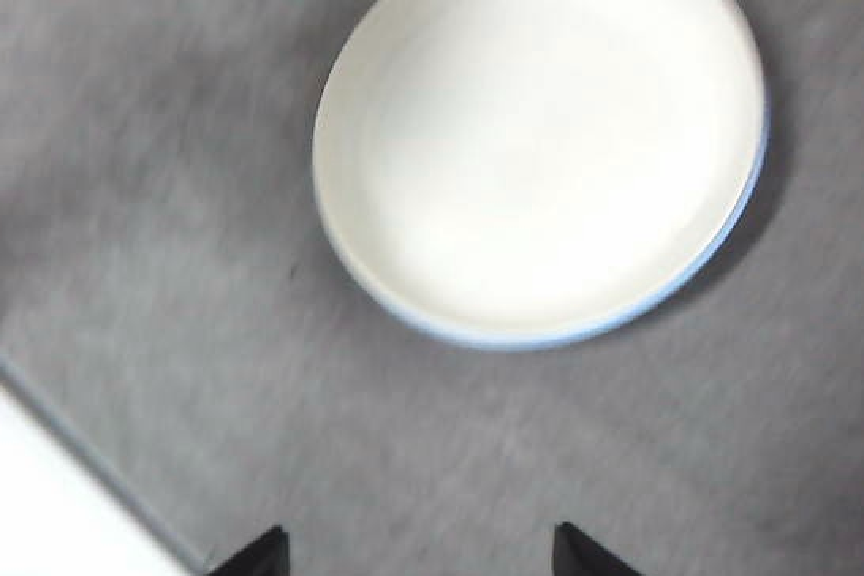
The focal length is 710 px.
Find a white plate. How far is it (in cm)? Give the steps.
Position in the image: (540, 159)
Endpoints: (314, 174), (758, 174)
Size in pixels = 758 - 314 = 444 px
Physical size: about 20.1 cm
Distance = focal length * physical size / size in pixels = 710 * 20.1 / 444 = 32.1 cm
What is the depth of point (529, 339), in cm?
31.0
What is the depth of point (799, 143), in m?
0.31
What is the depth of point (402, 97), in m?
0.38
